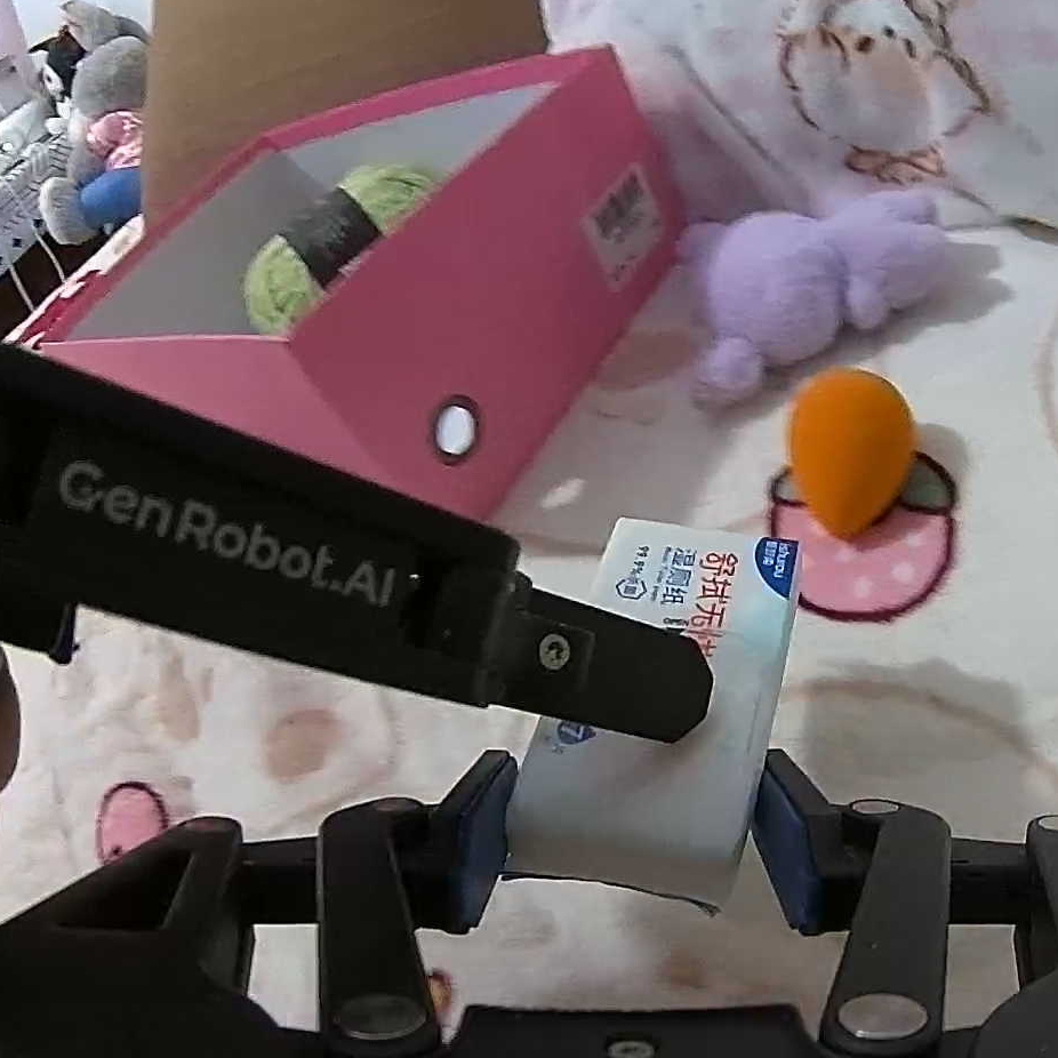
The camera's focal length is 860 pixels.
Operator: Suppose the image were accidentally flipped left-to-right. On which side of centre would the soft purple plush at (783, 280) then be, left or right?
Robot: left
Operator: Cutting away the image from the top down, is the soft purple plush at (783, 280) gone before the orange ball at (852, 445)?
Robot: yes
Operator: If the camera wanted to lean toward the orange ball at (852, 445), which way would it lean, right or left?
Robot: right
